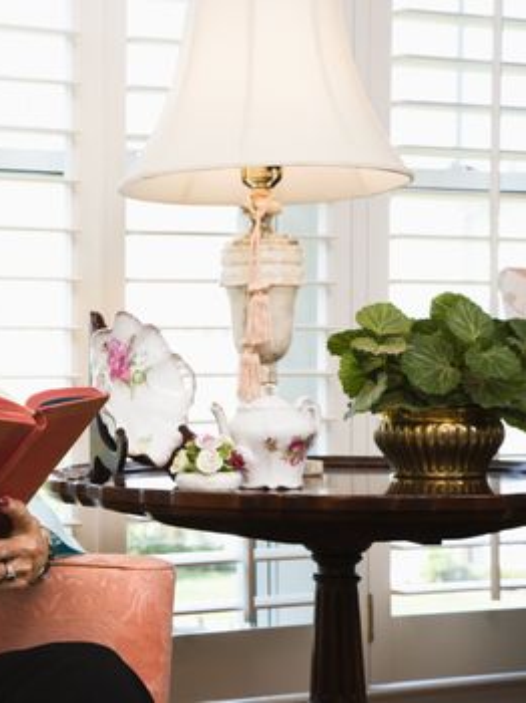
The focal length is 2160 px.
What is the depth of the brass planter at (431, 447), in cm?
255.6
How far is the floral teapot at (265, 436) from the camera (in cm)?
253.2
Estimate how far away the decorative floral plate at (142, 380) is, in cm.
268.9
